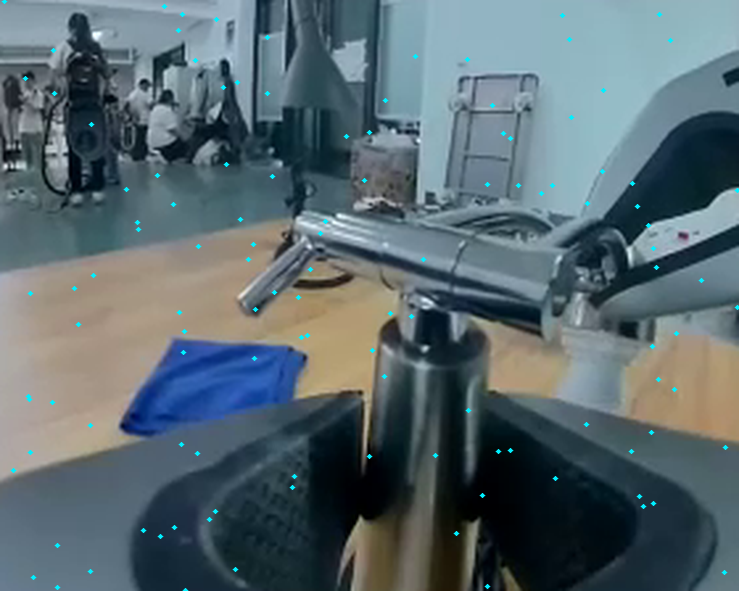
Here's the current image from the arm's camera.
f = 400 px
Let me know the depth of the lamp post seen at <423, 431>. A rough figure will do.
0.1 m
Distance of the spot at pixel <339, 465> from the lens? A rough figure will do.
0.1 m
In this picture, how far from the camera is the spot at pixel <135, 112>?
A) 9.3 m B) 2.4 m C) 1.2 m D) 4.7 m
D) 4.7 m
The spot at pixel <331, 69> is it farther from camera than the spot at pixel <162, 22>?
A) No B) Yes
A) No
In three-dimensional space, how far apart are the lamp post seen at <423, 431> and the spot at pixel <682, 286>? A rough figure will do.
0.1 m
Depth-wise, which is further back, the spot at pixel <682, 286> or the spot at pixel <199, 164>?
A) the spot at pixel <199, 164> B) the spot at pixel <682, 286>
A) the spot at pixel <199, 164>
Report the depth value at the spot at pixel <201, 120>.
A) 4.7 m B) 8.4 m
A) 4.7 m
